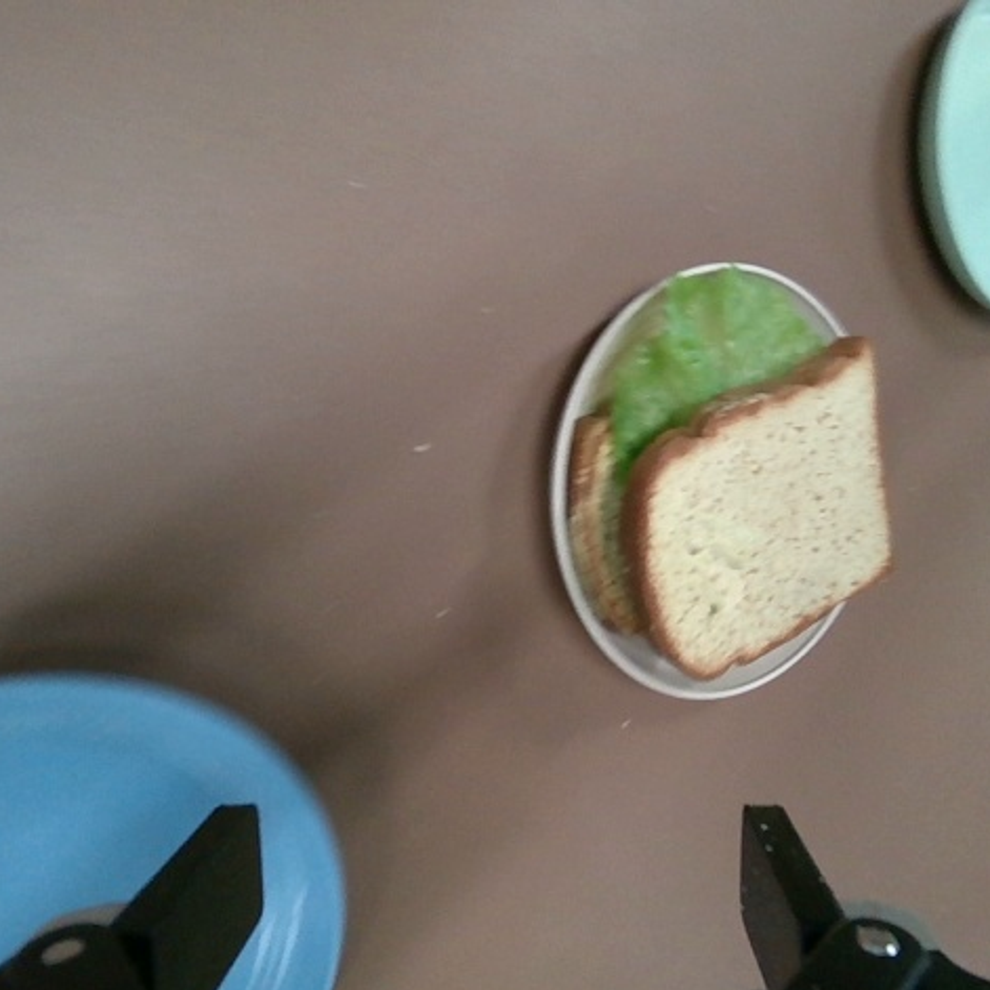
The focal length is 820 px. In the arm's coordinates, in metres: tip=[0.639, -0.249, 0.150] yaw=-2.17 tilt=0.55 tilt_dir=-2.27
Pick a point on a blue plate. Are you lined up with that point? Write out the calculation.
Blue plate: at (36, 797)
Where the gripper would land: (296, 631)
Gap right in the image ≈ -0.086 m
Gap up in the image ≈ -0.037 m
Image right, in the arm's axes = (cos(yaw), sin(yaw)) = (cos(-2.17), sin(-2.17)) = (-0.564, -0.826)
Image up, in the arm's axes = (-sin(yaw), cos(yaw)) = (0.826, -0.564)
Move = gap right × image right + gap up × image up = -0.086 × (-0.564, -0.826) + (-0.037) × (0.826, -0.564) = (0.018, 0.092) m
Target = tip + move = (0.639, -0.249) + (0.018, 0.092) = (0.657, -0.157) m
Distance to move = √(0.018² + 0.092²) = 0.094 m
Lined up (within 0.02 m)? 0.094 ≥ 0.02, so no
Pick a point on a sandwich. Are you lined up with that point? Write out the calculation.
Sandwich: at (728, 516)
Where the gripper would land: (296, 631)
Gap right in the image ≈ 0.163 m
Gap up in the image ≈ 0.035 m
Image right, in the arm's axes = (cos(yaw), sin(yaw)) = (cos(-2.17), sin(-2.17)) = (-0.564, -0.826)
Image up, in the arm's axes = (-sin(yaw), cos(yaw)) = (0.826, -0.564)
Move = gap right × image right + gap up × image up = 0.163 × (-0.564, -0.826) + 0.035 × (0.826, -0.564) = (-0.063, -0.154) m
Target = tip + move = (0.639, -0.249) + (-0.063, -0.154) = (0.576, -0.403) m
Distance to move = √((-0.063)² + (-0.154)²) = 0.166 m
Lined up (within 0.02 m)? 0.166 ≥ 0.02, so no
